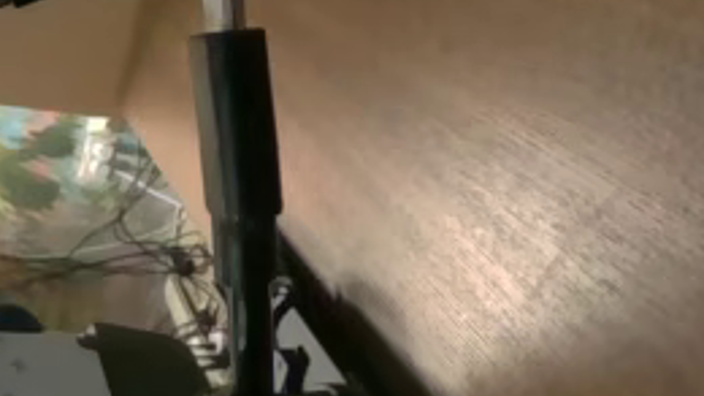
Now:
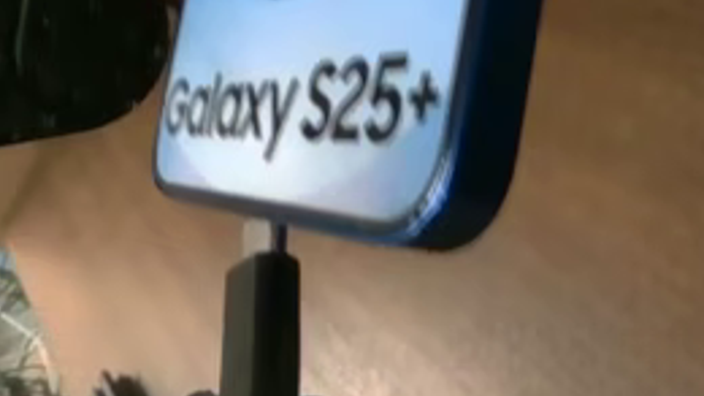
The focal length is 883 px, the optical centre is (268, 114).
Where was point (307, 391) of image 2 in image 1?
[427, 193]
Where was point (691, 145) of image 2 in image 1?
out of view
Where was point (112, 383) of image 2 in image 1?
hidden
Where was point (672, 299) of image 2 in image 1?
out of view
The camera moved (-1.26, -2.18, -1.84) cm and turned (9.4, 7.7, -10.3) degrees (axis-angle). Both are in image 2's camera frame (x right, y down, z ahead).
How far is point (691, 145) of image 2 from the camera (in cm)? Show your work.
Same point in image 1: out of view, so can't triangulate
Estimated depth ≈ 33.6 cm
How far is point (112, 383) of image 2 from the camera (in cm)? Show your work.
Same point in image 1: hidden, so can't triangulate
Estimated depth ≈ 58.6 cm
